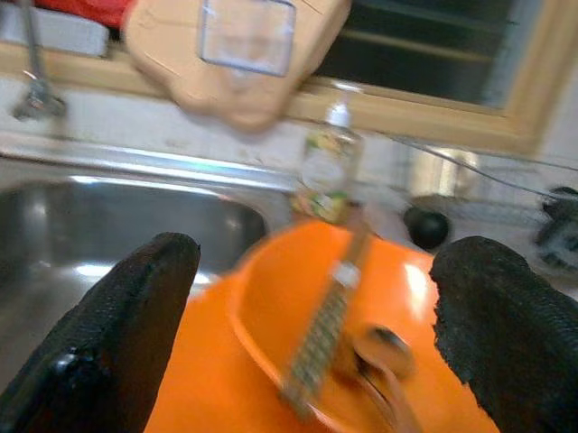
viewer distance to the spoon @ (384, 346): 24.0 cm.
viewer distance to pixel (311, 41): 54.9 cm.
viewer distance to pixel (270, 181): 58.5 cm.
